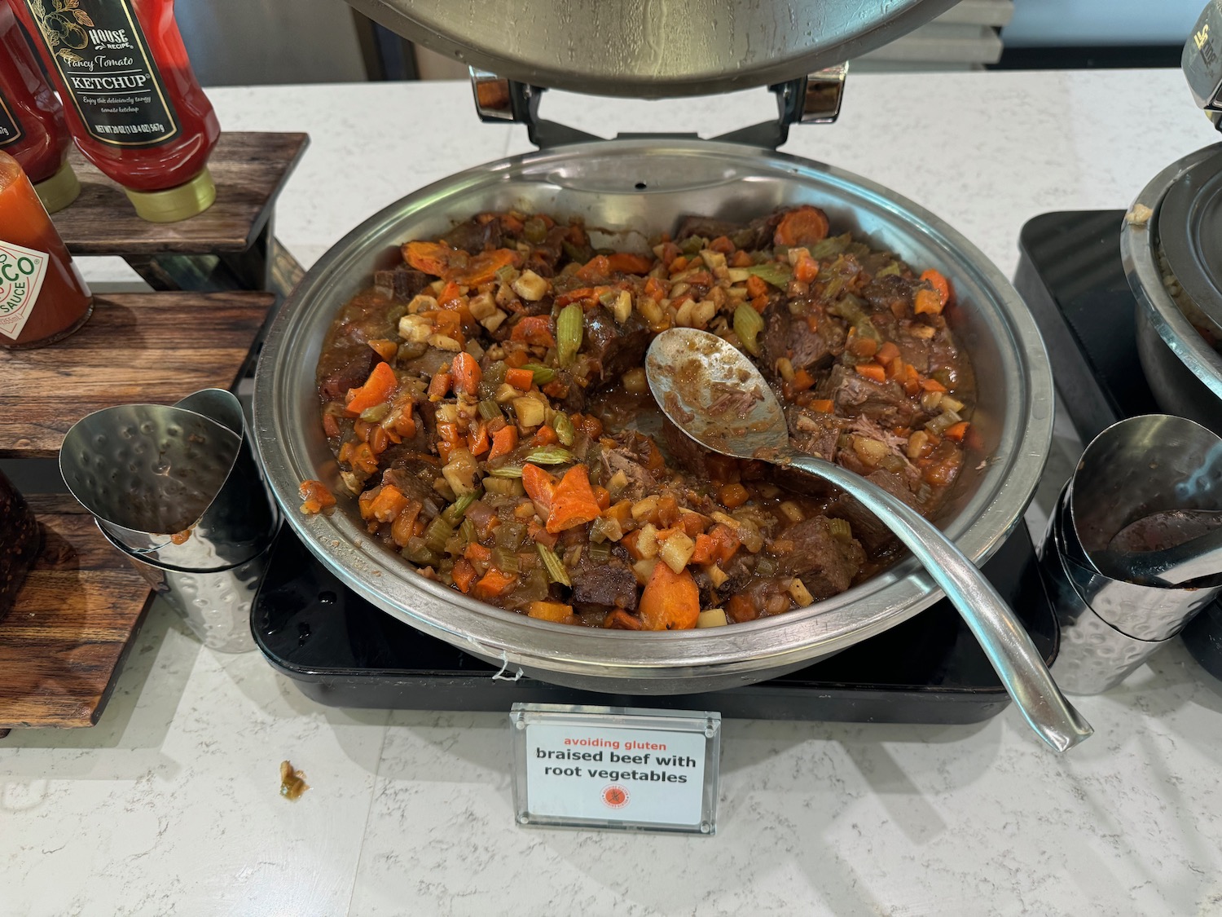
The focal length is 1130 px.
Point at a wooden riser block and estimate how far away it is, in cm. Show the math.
Location: (202, 232)
Edge pixels: (63, 235), (292, 169)
Apparent size = √((292 − 63)² + (235 − 169)²) = 238 px
Physical size ≈ 14.1 cm
Depth = focal length × physical size ÷ apparent size = 1130 × 14.1 ÷ 238 = 66.9 cm
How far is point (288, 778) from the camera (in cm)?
55.6
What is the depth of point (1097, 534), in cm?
56.3
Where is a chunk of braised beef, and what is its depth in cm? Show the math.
Location: (818, 557)
Edge pixels: (777, 535), (854, 576)
Apparent size = √((854 − 777)² + (576 − 535)²) = 87 px
Physical size ≈ 3.9 cm
Depth = focal length × physical size ÷ apparent size = 1130 × 3.9 ÷ 87 = 50.7 cm
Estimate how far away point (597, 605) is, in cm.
50.6
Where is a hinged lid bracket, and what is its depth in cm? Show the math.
Location: (771, 136)
Edge pixels: (478, 110), (837, 107)
Apparent size = √((837 − 478)² + (110 − 107)²) = 359 px
Physical size ≈ 20.4 cm
Depth = focal length × physical size ÷ apparent size = 1130 × 20.4 ÷ 359 = 64.2 cm
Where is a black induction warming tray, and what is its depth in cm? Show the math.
Location: (452, 677)
Edge pixels: (257, 641), (1051, 659)
Apparent size = √((1051 − 257)² + (659 − 641)²) = 794 px
Physical size ≈ 37.7 cm
Depth = focal length × physical size ÷ apparent size = 1130 × 37.7 ÷ 794 = 53.7 cm
